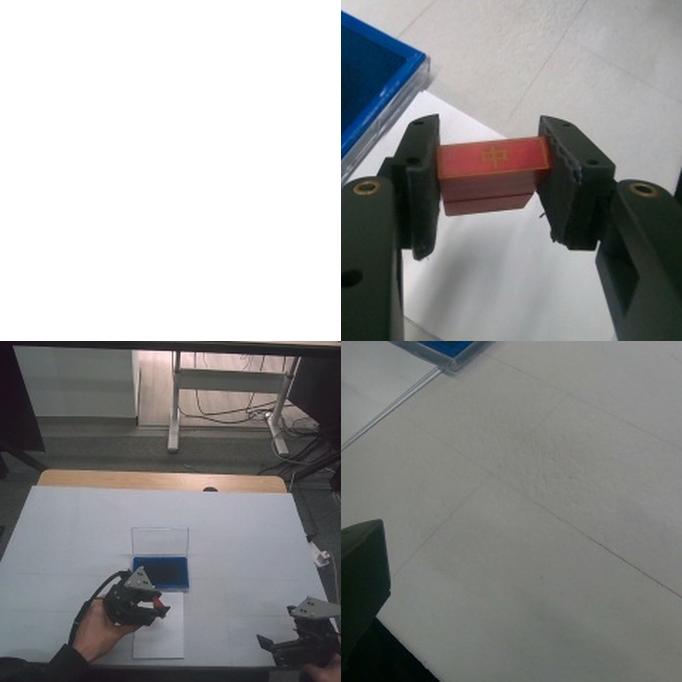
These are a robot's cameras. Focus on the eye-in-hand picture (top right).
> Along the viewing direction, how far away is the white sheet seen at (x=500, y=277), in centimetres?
15.0 centimetres
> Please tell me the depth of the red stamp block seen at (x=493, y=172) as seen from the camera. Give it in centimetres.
9.7 centimetres
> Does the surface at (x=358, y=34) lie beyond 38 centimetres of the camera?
No
